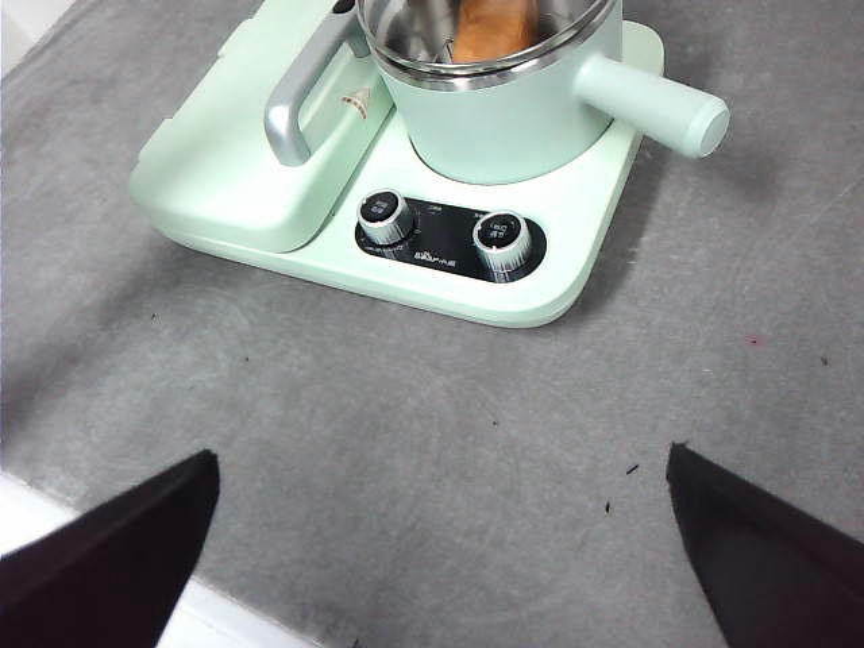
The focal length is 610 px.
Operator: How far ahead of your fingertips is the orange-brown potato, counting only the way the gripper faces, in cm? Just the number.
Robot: 29.9
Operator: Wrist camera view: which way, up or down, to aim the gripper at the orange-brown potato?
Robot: up
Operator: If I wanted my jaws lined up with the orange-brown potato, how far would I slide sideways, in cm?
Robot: right 3.1
